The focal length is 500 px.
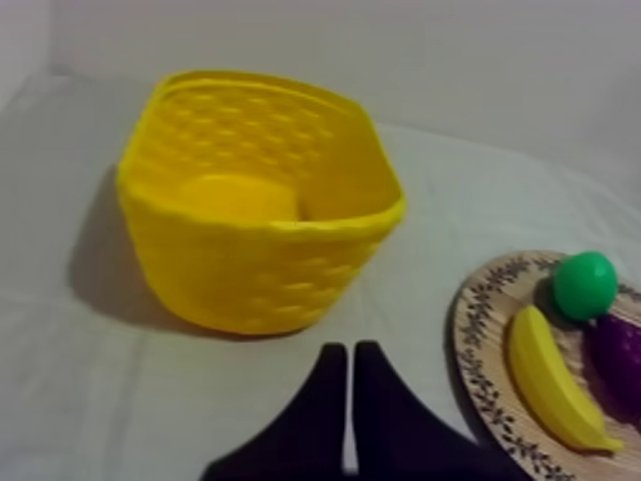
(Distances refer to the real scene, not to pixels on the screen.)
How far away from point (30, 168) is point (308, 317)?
1.105 ft

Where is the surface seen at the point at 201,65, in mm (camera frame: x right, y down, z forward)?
(-169, -245, 653)

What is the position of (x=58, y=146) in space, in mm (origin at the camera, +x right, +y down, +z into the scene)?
(-293, -105, 489)

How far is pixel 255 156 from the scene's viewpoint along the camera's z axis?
495 millimetres

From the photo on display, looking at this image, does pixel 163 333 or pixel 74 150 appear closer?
pixel 163 333

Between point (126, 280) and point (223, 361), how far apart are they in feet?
0.348

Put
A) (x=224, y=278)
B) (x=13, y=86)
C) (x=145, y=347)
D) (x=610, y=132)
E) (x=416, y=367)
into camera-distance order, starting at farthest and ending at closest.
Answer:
1. (x=610, y=132)
2. (x=13, y=86)
3. (x=416, y=367)
4. (x=145, y=347)
5. (x=224, y=278)

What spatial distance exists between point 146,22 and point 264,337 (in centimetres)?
49.4

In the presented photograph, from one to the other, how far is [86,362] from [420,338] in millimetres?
255

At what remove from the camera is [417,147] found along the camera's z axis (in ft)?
2.188

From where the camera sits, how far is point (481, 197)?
0.595 m

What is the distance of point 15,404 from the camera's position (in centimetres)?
26.1

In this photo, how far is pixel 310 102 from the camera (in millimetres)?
465

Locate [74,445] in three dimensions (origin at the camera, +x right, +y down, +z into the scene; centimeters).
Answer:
(-14.9, 12.3, 25.3)

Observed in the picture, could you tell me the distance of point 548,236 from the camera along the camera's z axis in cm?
55.9

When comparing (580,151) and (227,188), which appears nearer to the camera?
(227,188)

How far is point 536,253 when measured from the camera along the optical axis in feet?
1.654

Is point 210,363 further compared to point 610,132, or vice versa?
point 610,132

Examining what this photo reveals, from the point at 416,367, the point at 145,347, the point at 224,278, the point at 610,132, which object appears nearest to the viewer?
the point at 224,278

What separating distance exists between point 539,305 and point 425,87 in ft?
1.216

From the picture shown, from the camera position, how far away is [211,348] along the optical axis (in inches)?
13.28

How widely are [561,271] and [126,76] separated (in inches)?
24.38

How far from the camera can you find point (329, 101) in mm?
462
